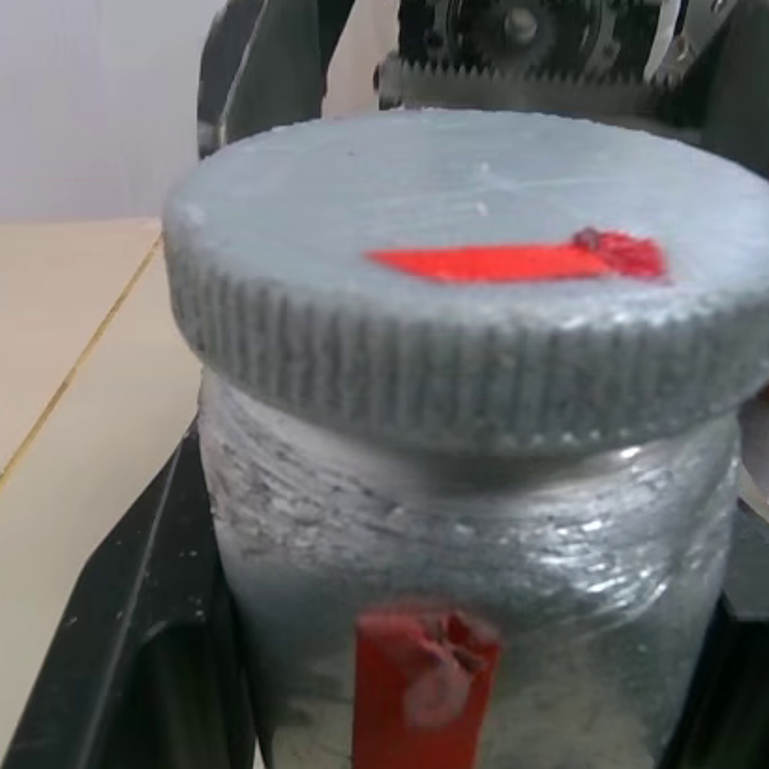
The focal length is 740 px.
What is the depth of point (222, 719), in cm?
6.5
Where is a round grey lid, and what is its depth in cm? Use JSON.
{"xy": [349, 342], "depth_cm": 5.0}
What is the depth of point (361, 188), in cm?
6.1
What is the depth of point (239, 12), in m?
0.11
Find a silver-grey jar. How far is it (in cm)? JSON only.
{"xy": [569, 516], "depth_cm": 5.2}
